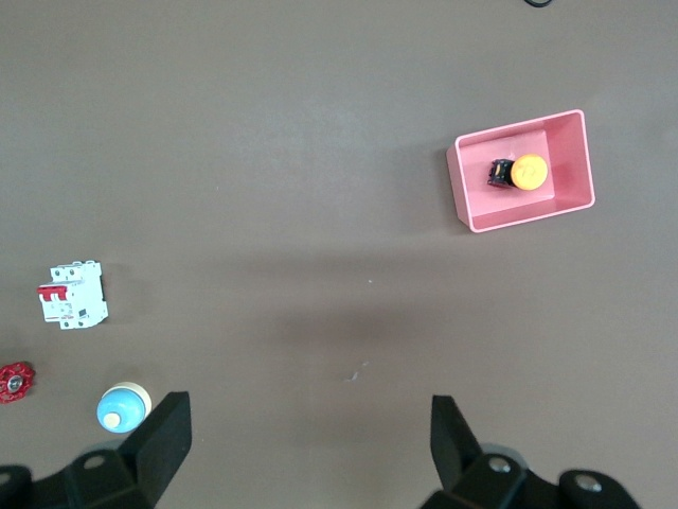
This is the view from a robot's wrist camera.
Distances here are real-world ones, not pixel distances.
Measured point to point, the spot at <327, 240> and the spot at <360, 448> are 299 mm apart.
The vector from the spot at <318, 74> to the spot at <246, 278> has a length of 272 mm.
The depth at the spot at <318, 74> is 501 mm.
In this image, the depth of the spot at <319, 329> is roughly 550 mm.
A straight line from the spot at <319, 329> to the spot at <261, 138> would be 258 mm long.
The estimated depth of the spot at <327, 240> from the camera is 532 mm.
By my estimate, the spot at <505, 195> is 526 mm from the camera.
